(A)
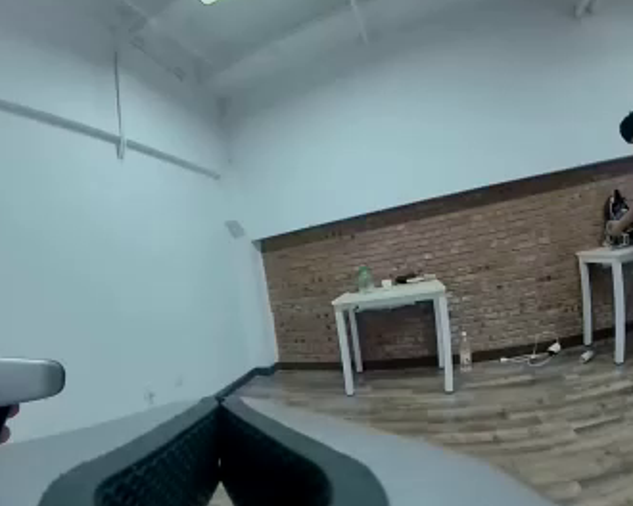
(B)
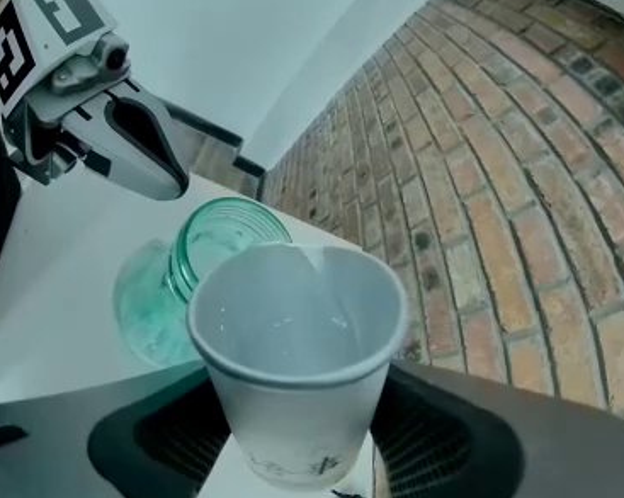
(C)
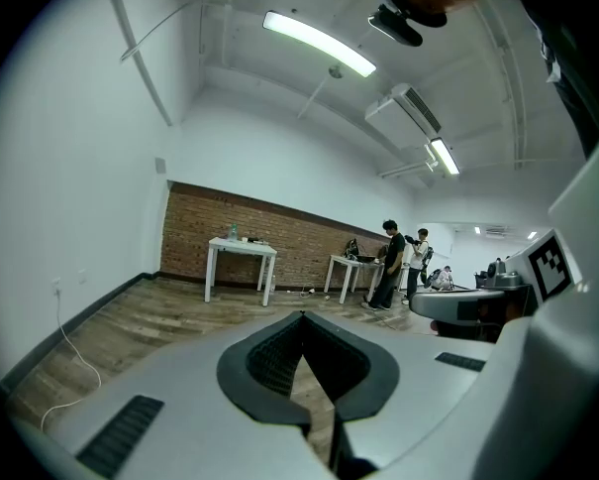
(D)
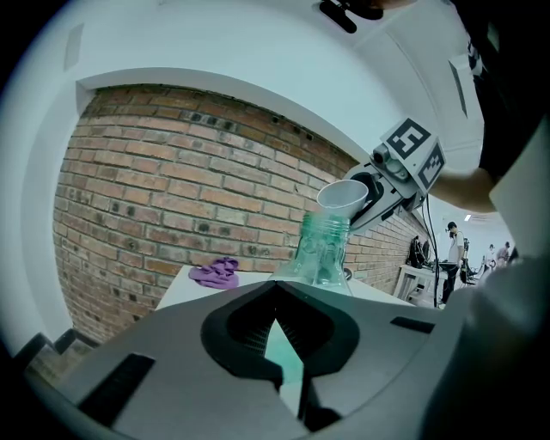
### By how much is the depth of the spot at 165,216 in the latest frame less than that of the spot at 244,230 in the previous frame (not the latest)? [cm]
184 centimetres.

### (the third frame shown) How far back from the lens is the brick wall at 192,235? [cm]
192 centimetres.

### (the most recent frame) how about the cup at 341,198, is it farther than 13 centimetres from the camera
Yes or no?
Yes.

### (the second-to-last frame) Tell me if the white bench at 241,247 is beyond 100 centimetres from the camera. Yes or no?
Yes.

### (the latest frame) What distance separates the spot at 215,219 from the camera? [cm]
44 centimetres.

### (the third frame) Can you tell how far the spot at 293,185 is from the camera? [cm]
233 centimetres.

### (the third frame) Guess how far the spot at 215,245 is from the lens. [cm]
155 centimetres.

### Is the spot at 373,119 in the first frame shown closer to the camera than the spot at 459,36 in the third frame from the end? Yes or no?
No.

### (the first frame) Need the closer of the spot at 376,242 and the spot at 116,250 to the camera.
The spot at 116,250.

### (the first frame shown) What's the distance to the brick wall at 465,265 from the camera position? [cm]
252 centimetres.

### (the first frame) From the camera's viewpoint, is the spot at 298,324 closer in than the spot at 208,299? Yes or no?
No.

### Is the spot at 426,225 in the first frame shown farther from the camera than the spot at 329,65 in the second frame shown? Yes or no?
Yes.

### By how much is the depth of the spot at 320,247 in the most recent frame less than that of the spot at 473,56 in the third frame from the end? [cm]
32 centimetres.

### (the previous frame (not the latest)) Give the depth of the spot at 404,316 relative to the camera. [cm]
211 centimetres.

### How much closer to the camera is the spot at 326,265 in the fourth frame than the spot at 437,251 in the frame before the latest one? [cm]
367 centimetres.

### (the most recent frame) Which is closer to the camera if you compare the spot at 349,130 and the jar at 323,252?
The jar at 323,252.

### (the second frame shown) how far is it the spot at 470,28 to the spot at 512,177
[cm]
49 centimetres.

